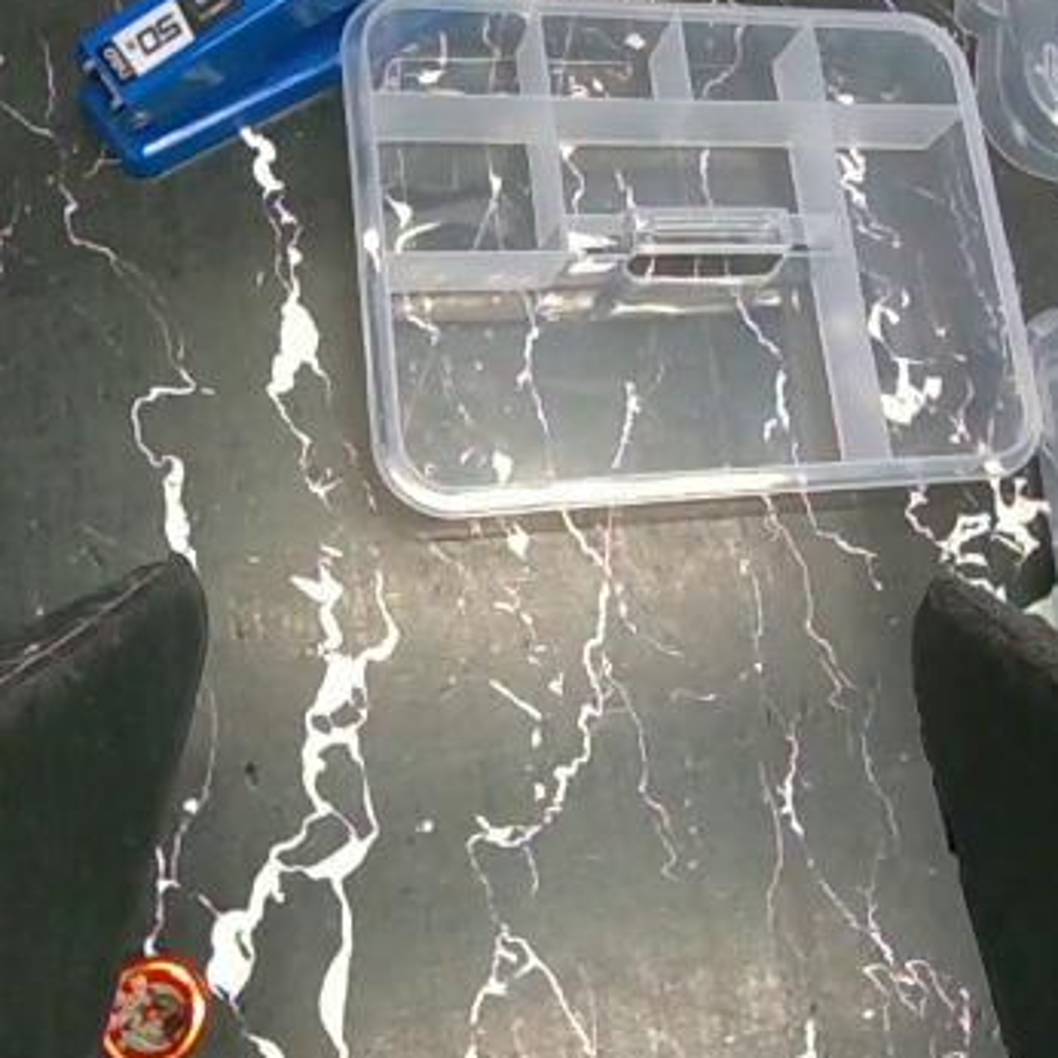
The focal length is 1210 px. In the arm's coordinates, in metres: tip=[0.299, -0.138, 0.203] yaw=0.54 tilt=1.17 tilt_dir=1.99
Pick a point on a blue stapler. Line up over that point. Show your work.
Blue stapler: pixel (236, 38)
Spot straight below the gripper: (377, 706)
Error right in the picture ~ -0.050 m
Error up in the picture ~ 0.171 m
Picture right, in the arm's axes = (cos(yaw), sin(yaw)) = (cos(0.54), sin(0.54)) = (0.858, 0.514)
Picture up, in the arm's axes = (-sin(yaw), cos(yaw)) = (-0.514, 0.858)
Move = error right * picture right + error up * picture up = -0.050 * (0.858, 0.514) + 0.171 * (-0.514, 0.858) = (-0.131, 0.121) m
Goal = tip + move = (0.299, -0.138) + (-0.131, 0.121) = (0.168, -0.017) m
Length of the move = sqrt((-0.131)**2 + 0.121**2) = 0.178 m
Already lined up (within 0.02 m)? 0.178 >= 0.02, so no
